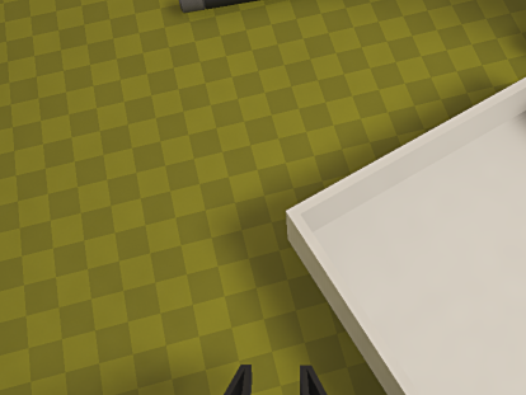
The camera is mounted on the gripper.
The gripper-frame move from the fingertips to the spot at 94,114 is 8.6 centimeters to the left, 6.8 centimeters up and 10.8 centimeters forward.
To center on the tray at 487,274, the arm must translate right.
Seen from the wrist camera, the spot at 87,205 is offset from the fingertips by 8.3 centimeters to the left.
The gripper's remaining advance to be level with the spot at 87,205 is 7.6 centimeters.
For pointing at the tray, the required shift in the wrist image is up.
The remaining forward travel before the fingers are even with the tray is 4.6 centimeters.
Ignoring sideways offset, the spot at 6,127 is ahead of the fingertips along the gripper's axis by 10.5 centimeters.
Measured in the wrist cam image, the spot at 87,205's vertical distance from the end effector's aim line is 3.3 centimeters up.
